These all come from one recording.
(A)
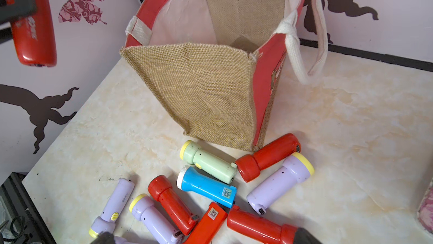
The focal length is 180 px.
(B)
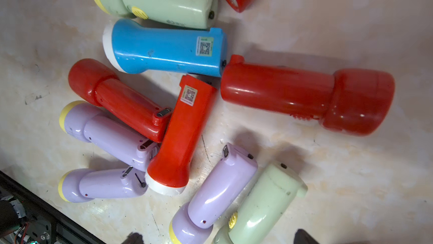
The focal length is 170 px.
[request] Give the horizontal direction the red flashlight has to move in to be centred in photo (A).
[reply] Left.
